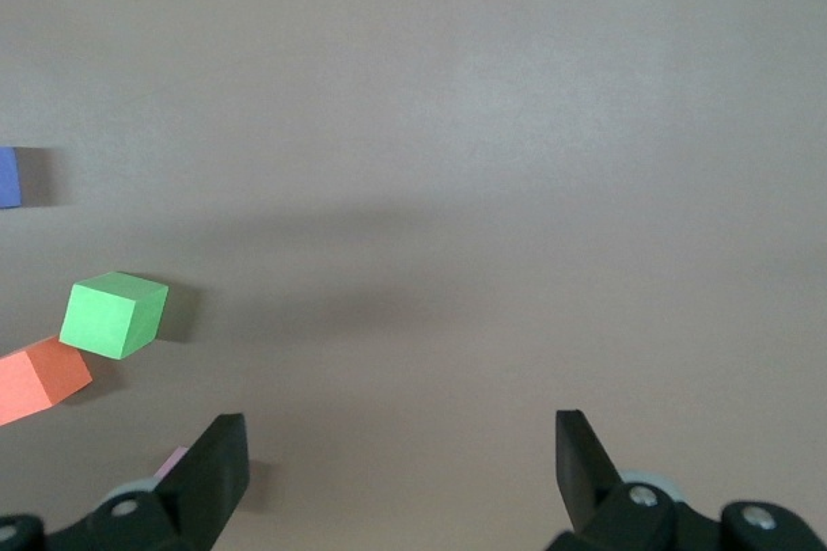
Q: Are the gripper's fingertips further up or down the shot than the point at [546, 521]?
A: The gripper's fingertips are further up in the shot.
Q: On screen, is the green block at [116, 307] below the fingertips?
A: No.
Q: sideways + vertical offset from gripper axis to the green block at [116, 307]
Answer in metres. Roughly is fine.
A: You'd move 0.28 metres left and 0.05 metres down.
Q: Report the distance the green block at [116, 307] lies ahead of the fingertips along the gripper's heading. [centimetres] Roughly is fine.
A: Something like 31 centimetres.
